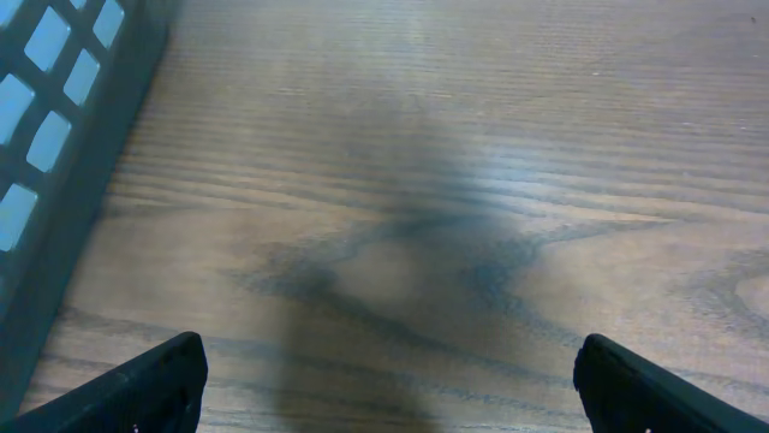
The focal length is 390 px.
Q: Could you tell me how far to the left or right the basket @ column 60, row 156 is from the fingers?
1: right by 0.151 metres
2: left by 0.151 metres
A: 2
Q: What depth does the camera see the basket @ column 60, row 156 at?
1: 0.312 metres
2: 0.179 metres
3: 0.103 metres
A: 2
